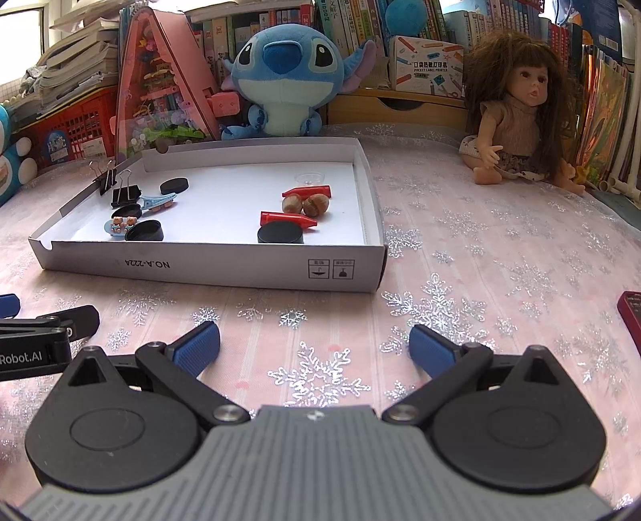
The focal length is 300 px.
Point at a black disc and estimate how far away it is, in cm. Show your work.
Pixel: (279, 232)
Endpoints: (258, 232), (302, 232)
Apparent span = 302 − 258 = 44 px
Actual span ≈ 3.3 cm
Distance from the camera = focal length × actual span / apparent span = 300 × 3.3 / 44 = 22.5 cm
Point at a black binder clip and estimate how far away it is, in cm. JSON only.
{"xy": [127, 194], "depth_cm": 27.7}
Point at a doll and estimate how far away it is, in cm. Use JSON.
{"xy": [517, 85], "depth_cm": 28.9}
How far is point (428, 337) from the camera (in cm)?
11.5
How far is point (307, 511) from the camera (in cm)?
3.2
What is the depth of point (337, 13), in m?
0.389
